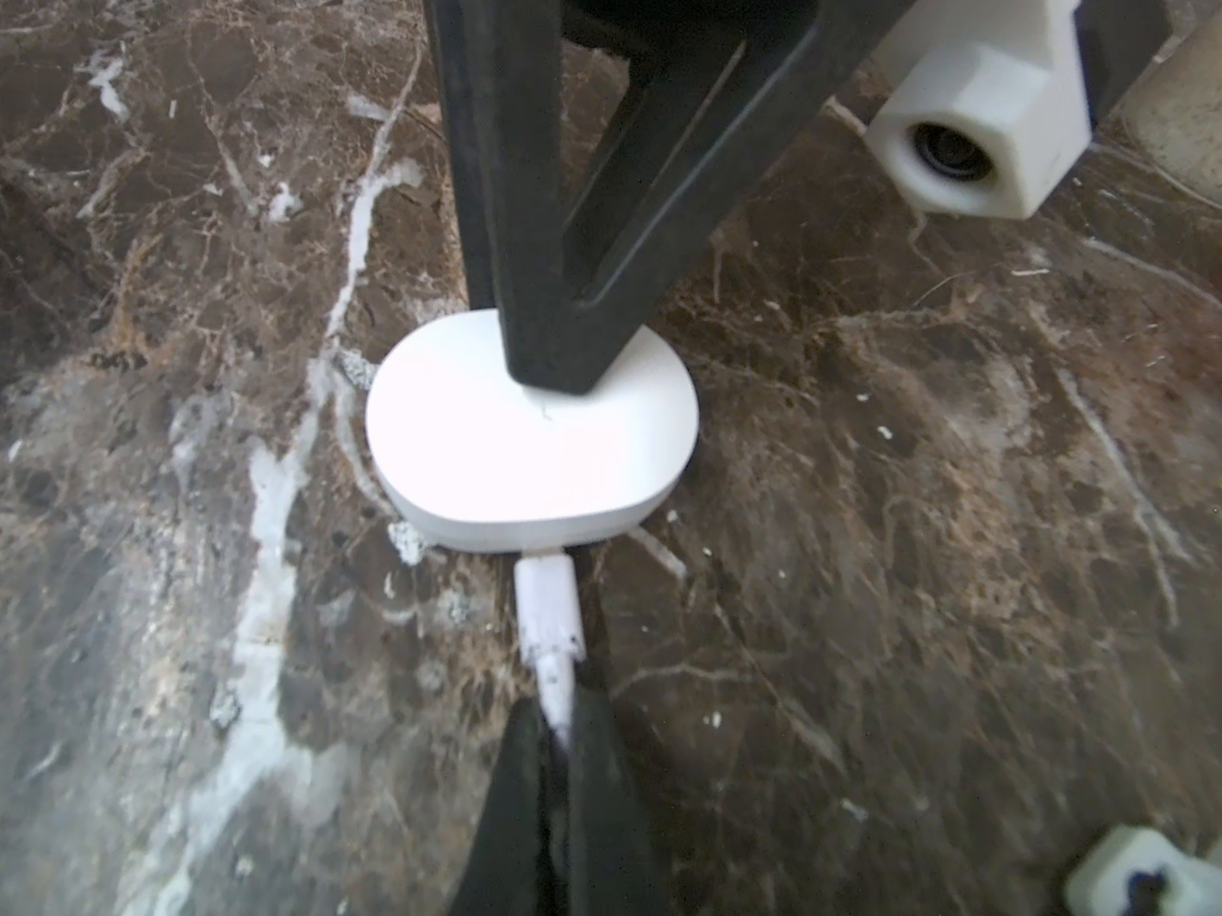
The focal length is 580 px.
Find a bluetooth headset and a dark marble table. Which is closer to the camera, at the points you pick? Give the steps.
Bluetooth headset: at (531, 437), depth ≈ 9.8 cm
Dark marble table: at (3, 330), depth ≈ 12.6 cm
Compare the depths: 9.8 < 12.6
Closer: bluetooth headset
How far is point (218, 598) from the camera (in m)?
0.105
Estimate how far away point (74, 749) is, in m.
0.093
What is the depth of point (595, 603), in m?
0.112
